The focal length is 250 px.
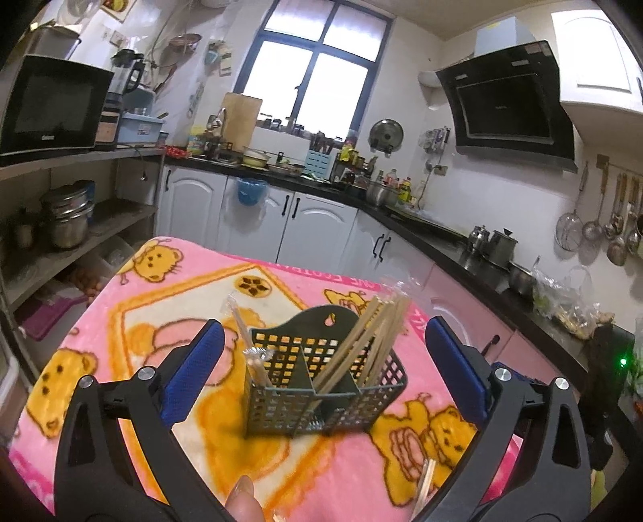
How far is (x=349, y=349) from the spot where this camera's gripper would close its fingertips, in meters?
0.16

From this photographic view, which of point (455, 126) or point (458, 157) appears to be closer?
point (455, 126)

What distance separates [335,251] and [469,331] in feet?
3.62

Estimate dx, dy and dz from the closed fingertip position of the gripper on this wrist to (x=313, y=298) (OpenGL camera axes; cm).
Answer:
(-1.9, -6.8, -45.8)

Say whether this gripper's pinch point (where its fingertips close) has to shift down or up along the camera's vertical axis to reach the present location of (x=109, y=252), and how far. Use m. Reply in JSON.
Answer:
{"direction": "up", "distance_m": 0.050}

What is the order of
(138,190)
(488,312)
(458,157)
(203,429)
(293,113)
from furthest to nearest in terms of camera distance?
(293,113) → (458,157) → (138,190) → (488,312) → (203,429)

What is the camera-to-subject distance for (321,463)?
0.22 m

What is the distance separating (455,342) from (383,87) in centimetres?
228.0

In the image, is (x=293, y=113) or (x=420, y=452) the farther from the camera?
(x=293, y=113)

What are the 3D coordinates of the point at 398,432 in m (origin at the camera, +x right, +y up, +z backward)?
(0.113, -0.259, -0.282)

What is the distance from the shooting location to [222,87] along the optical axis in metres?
1.53

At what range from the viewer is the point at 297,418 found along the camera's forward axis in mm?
231

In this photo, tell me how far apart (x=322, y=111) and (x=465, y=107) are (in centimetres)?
117.0

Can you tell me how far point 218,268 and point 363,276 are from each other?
85.7 centimetres

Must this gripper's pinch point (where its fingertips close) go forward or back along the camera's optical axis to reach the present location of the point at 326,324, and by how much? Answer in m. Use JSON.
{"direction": "forward", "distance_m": 0.145}

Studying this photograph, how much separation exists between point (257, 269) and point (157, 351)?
37.3cm

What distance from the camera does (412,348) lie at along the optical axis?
0.50 meters

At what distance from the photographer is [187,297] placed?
1.427 ft

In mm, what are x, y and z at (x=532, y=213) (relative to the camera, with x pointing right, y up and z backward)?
(1010, 204, -852)

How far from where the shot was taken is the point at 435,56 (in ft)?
5.37

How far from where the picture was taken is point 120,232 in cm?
114.6

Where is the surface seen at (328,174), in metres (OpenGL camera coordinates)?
(0.062, 0.655, -1.917)

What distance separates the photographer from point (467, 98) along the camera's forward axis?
3.424 ft

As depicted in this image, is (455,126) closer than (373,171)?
Yes

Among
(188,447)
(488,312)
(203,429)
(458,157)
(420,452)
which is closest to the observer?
(188,447)

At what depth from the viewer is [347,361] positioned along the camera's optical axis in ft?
0.85

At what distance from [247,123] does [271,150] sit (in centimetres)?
29.8
